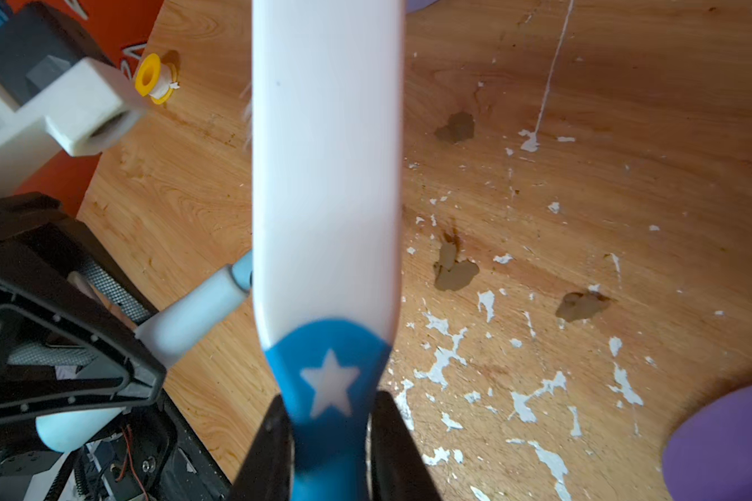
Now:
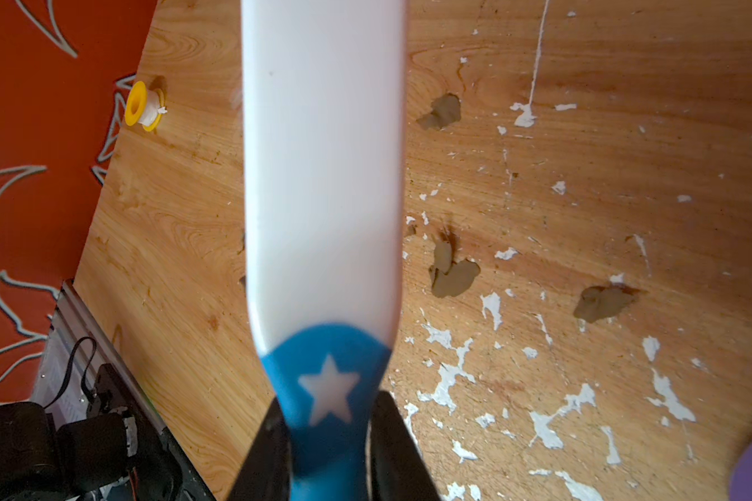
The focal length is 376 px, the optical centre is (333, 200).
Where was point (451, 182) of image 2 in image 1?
[459, 191]
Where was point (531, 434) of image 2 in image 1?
[510, 409]
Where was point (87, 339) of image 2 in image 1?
hidden
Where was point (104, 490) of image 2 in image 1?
[91, 446]
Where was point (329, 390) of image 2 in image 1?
moved
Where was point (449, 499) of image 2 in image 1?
[435, 461]
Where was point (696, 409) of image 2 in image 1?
[644, 396]
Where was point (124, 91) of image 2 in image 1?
[131, 60]
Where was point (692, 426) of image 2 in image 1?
[640, 409]
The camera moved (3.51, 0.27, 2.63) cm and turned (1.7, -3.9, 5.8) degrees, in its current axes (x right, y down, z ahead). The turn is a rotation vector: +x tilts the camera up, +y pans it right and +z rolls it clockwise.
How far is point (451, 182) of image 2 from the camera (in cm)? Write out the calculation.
Same point in image 1: (459, 191)
Lens distortion: small
Corrected for the turn = (459, 191) rotated by (-1.7, 3.9, -5.8) degrees = (487, 188)
Parallax in x = 487 - 451 = 36 px
Pixels from centre = 487 - 333 = 154 px
Depth = (focal length * move right - pixels from centre * move ahead) / parallax = (376 * 3.51 - 154 * 2.63) / 36 = (1319.76 - 405.02) / 36 = 914.74 / 36 = 25.4 cm
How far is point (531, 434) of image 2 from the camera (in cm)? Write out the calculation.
Same point in image 1: (510, 409)
Lens distortion: small, but non-square pixels can throw off triangulation
Estimated depth ≈ 19.5 cm
